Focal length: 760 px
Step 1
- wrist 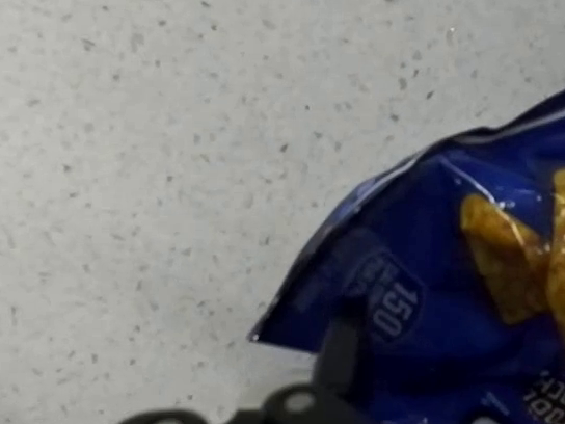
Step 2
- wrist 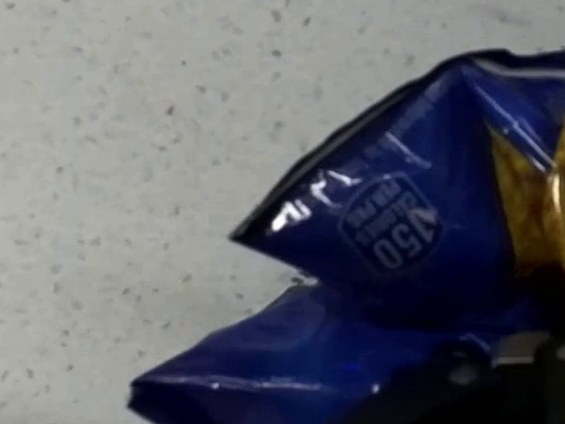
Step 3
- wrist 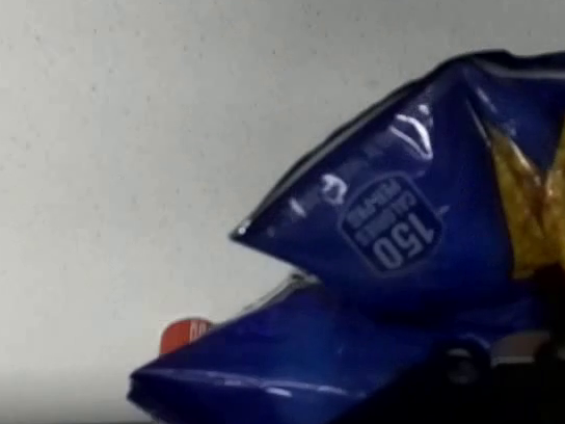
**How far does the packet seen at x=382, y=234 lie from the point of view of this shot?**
14.4 cm

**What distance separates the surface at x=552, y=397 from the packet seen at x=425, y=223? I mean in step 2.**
4.6 cm

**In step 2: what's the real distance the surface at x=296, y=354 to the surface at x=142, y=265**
9.3 cm

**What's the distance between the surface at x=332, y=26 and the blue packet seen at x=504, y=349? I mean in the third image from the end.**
10.5 cm

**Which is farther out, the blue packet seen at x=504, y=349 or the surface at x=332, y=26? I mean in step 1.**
The surface at x=332, y=26

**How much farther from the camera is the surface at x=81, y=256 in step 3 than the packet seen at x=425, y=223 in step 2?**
55.7 cm

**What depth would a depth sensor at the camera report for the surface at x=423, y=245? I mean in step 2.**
14.2 cm

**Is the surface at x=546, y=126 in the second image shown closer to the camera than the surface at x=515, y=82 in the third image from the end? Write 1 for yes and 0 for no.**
1

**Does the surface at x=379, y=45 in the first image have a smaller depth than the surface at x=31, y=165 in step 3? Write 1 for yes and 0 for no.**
1

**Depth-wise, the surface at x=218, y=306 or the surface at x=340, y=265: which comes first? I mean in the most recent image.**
The surface at x=340, y=265

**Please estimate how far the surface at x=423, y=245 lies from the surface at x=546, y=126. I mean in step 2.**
3.3 cm

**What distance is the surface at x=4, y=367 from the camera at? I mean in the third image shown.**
76.6 cm

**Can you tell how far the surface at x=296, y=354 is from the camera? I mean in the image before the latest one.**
14.9 cm

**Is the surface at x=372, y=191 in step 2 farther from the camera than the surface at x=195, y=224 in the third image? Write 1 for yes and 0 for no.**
0

